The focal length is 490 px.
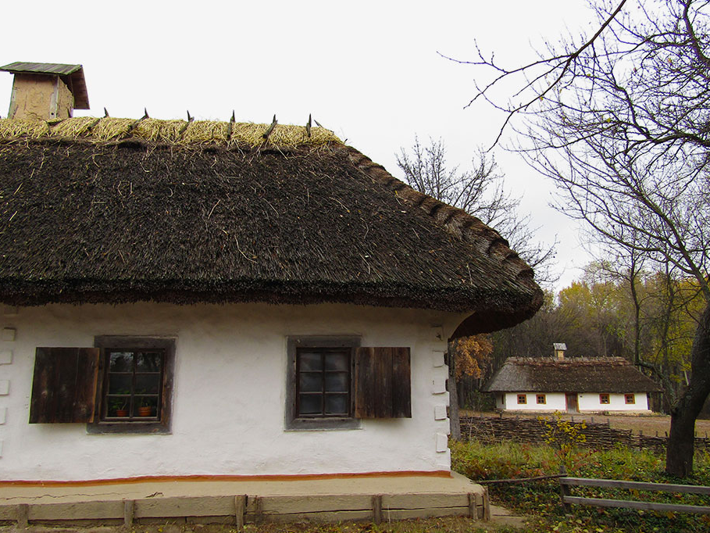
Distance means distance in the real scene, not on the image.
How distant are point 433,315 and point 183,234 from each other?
3.06 m

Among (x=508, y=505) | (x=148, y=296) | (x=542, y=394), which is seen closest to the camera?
(x=148, y=296)

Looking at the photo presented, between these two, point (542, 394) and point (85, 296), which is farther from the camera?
point (542, 394)

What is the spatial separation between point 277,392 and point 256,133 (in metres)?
4.50

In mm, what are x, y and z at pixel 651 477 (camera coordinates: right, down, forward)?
(4269, 3034, 6938)

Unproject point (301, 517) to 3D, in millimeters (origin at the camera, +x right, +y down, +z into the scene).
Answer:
(-529, 2472, 4804)

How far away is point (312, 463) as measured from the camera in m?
5.47

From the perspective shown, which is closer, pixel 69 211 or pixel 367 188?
pixel 69 211

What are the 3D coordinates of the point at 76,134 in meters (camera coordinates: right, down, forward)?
(-4.31, -2.03, 7.76)

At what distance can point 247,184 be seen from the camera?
674 centimetres

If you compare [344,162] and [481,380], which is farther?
[481,380]

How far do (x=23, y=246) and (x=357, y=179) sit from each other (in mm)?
4204

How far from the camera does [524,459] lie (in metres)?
8.61

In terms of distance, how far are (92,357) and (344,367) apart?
2776 mm

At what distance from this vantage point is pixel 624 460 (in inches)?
350

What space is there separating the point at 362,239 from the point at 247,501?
3.04 metres

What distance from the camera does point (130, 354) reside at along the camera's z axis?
18.6 feet

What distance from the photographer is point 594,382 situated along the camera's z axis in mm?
25957

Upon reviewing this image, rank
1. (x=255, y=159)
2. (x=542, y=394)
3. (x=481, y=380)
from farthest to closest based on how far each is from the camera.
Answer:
(x=481, y=380) > (x=542, y=394) > (x=255, y=159)

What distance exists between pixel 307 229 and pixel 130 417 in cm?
289

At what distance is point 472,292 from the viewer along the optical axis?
5.32m

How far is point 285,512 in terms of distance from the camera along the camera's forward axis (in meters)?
4.79

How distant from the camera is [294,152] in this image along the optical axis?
7.75 meters
